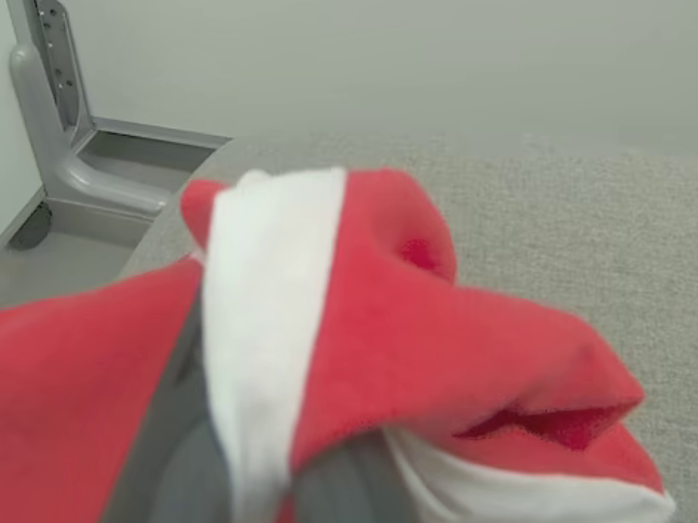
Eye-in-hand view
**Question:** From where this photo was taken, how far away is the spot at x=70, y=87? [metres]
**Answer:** The camera is 0.856 m from the spot at x=70, y=87.

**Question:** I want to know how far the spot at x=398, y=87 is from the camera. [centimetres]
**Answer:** Its depth is about 79.9 cm.

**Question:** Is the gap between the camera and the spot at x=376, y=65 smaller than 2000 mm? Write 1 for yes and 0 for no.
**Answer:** 1

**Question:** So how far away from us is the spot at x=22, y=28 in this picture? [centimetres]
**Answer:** Somewhere near 69.3 cm.

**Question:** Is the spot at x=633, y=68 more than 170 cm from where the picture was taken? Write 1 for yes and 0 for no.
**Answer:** 0

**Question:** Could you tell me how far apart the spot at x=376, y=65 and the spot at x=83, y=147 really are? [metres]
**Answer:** 0.404 m or so.

